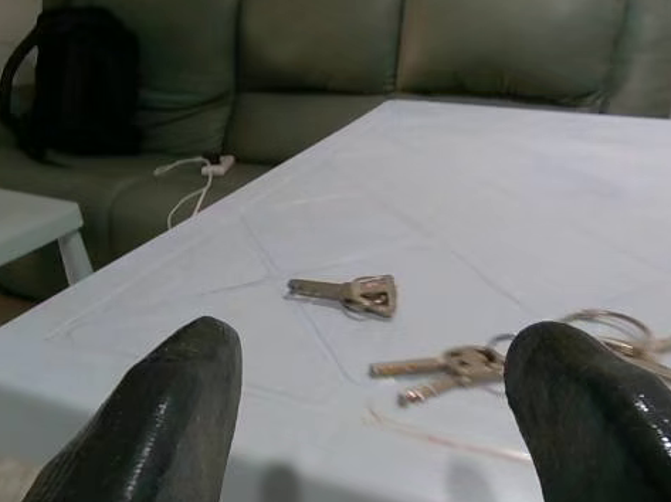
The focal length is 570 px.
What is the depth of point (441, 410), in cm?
21.7
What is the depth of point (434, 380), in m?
0.232
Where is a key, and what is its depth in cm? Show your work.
Pixel: (363, 295)
Endpoints: (298, 296), (396, 296)
Size in the image = 396 - 298 = 98 px
Actual size ≈ 5.2 cm
Distance = focal length × actual size / size in the image = 570 × 5.2 / 98 = 30.2 cm
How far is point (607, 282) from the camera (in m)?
0.318
